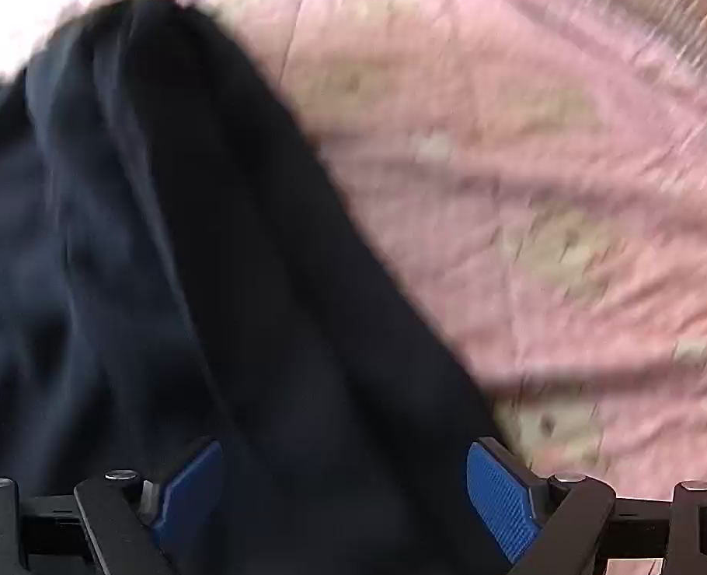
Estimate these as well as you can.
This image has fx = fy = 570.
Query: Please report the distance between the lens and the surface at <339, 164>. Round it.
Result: 0.32 meters.
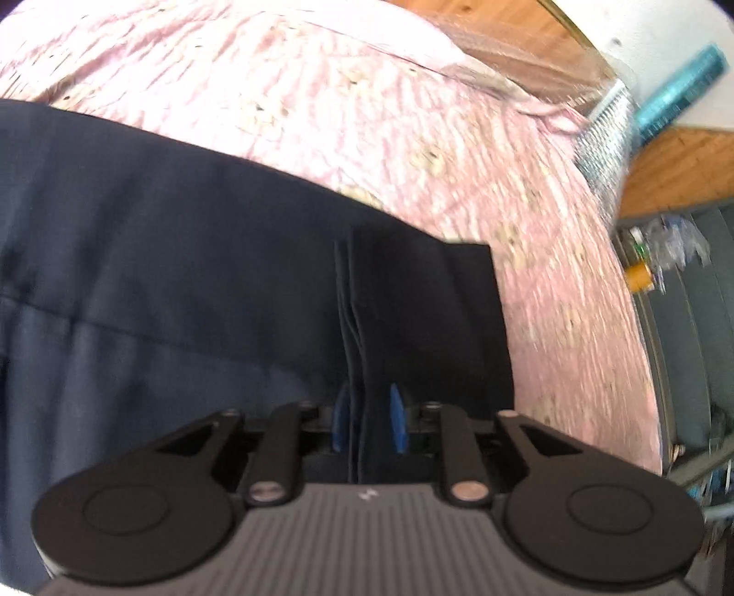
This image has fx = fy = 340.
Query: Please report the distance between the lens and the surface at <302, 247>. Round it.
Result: 0.20 meters.
